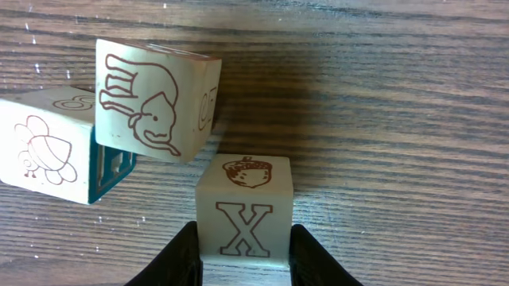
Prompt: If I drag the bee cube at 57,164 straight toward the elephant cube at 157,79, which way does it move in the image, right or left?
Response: Right.

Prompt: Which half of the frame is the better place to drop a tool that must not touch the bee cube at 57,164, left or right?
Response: Right.

